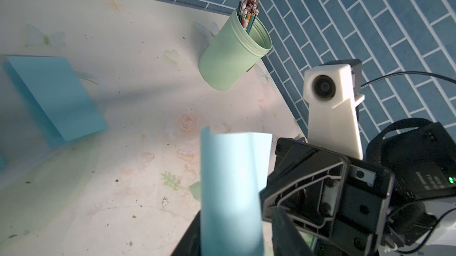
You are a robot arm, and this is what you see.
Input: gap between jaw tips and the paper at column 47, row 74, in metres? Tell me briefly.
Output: Around 0.322m to the paper at column 47, row 74.
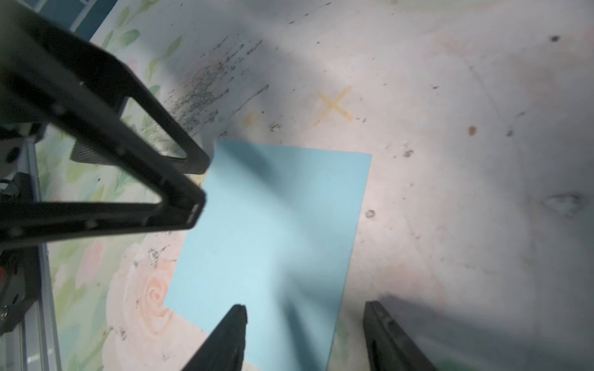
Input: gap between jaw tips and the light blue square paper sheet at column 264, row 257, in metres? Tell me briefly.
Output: Around 0.040m to the light blue square paper sheet.
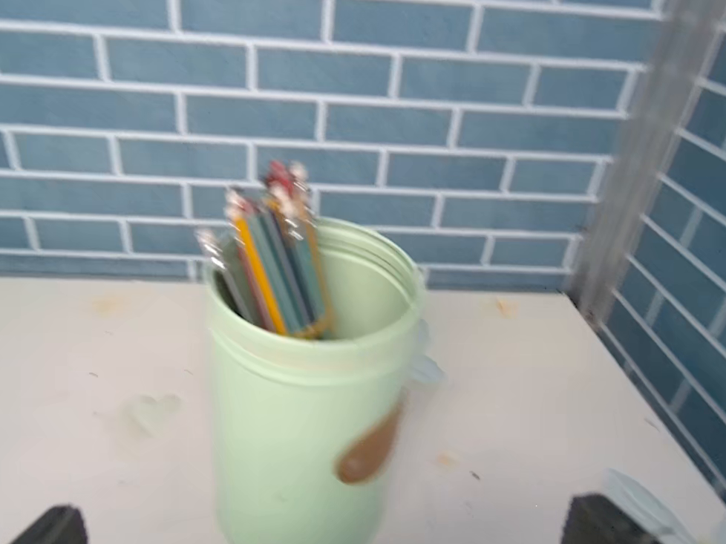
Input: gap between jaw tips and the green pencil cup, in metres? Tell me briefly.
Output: Around 0.127m to the green pencil cup.
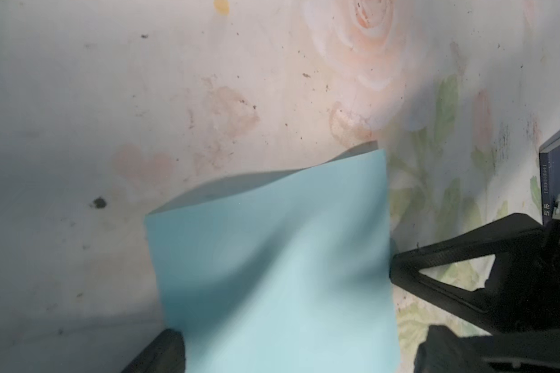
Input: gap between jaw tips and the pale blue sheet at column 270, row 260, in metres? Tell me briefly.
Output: Around 0.030m to the pale blue sheet at column 270, row 260.
